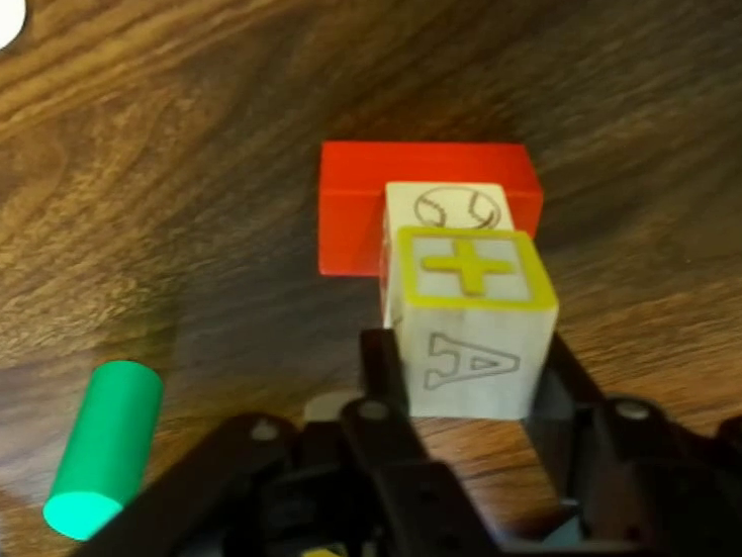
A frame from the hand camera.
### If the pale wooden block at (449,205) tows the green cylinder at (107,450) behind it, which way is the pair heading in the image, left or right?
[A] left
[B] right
B

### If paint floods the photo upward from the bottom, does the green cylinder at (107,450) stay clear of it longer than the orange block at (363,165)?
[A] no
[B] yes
A

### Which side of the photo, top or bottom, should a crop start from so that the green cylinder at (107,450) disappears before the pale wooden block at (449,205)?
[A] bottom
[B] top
A

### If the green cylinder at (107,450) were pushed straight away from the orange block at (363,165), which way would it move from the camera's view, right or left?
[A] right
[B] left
B

